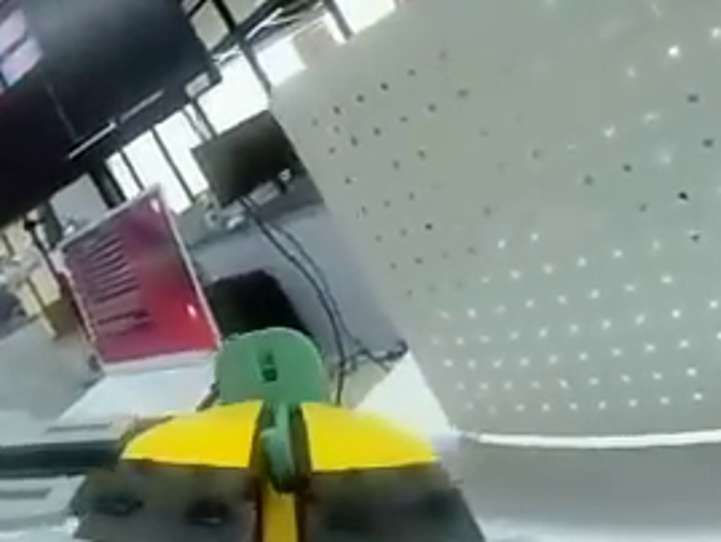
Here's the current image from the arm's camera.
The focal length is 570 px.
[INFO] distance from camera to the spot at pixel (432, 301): 45.1 centimetres
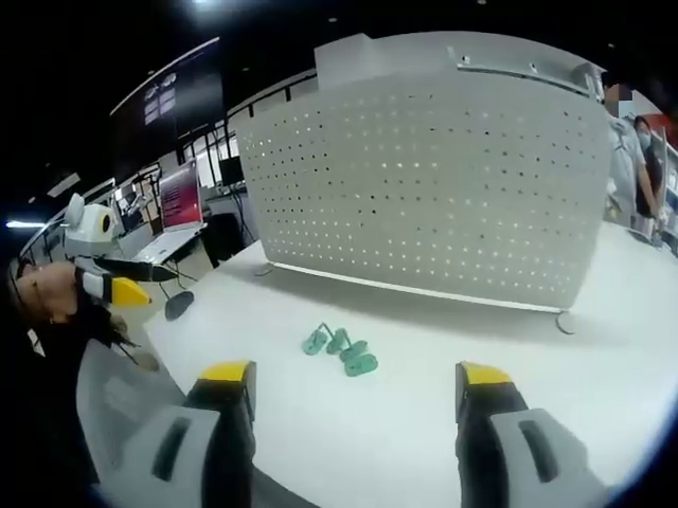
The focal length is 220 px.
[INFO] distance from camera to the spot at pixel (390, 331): 33.5 centimetres
